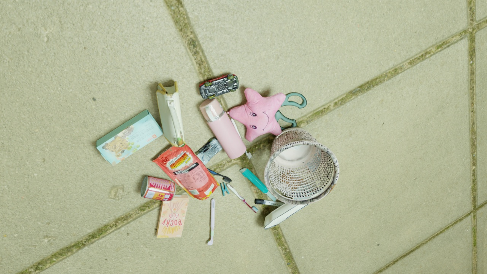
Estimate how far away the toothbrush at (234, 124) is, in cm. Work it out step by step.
Edges: (230, 118), (250, 158)
Physical span parallel to the image plane ≈ 14.6 cm
Span in the image = √((250 - 230)² + (158 - 118)²) = 45 px
Focal length ≈ 350 px
Distance = focal length × physical span / span in the image = 350 × 14.6 / 45 = 113.6 cm
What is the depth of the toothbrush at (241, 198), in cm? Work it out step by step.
Edges: (224, 183), (257, 211)
Physical span parallel to the image plane ≈ 15.5 cm
Span in the image = √((257 - 224)² + (211 - 183)²) = 43 px
Distance = focal length × physical span / span in the image = 350 × 15.5 / 43 = 126.2 cm
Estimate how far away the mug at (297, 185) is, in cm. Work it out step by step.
Edges: (286, 187), (313, 187)
Physical span parallel to the image plane ≈ 9.6 cm
Span in the image = 313 - 286 = 27 px
Distance = focal length × physical span / span in the image = 350 × 9.6 / 27 = 124.4 cm
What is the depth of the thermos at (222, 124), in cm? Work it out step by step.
Edges: (205, 100), (241, 155)
Physical span parallel to the image plane ≈ 20.3 cm
Span in the image = √((241 - 205)² + (155 - 100)²) = 66 px
Distance = focal length × physical span / span in the image = 350 × 20.3 / 66 = 107.7 cm
